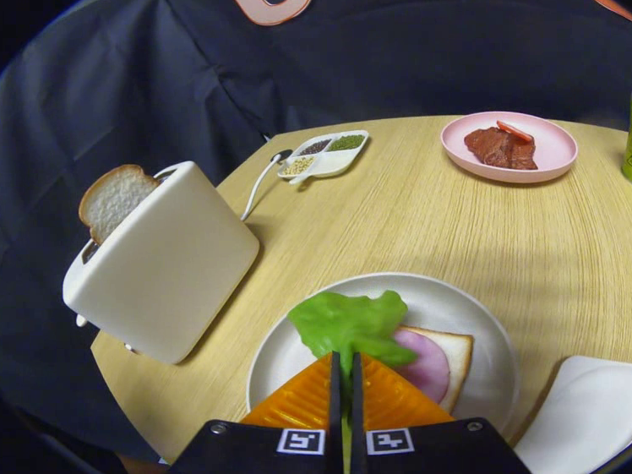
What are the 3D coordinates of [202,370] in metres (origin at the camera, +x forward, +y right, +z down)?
(0.263, -0.134, 0.170)

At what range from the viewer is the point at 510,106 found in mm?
430

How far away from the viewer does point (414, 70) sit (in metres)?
0.518

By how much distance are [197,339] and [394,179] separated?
1.182 ft

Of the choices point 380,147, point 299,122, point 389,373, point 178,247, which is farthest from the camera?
point 299,122

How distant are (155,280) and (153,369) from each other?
0.576ft

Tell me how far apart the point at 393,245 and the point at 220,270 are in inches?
7.88

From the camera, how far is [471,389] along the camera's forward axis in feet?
0.454

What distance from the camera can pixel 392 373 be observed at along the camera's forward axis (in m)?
0.112

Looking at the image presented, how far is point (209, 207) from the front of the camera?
29.2cm

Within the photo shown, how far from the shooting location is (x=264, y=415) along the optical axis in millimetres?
81

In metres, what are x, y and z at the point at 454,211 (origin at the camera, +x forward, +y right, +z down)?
(0.291, 0.159, -0.035)

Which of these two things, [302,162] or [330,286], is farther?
[302,162]

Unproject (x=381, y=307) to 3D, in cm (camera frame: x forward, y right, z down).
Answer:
(17.0, 4.2, 5.2)

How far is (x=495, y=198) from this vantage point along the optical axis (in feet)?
0.909

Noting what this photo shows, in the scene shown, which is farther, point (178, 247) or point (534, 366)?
point (178, 247)

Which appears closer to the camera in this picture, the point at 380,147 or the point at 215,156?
the point at 380,147

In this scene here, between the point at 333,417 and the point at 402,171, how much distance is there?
15.25 inches

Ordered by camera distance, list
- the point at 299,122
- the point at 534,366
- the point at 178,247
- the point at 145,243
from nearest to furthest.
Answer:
the point at 534,366 → the point at 145,243 → the point at 178,247 → the point at 299,122

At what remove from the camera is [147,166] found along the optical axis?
87.2 centimetres

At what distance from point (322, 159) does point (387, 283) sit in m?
0.345

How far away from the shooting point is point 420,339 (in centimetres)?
16.8

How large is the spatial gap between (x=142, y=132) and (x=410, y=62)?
90.6 cm
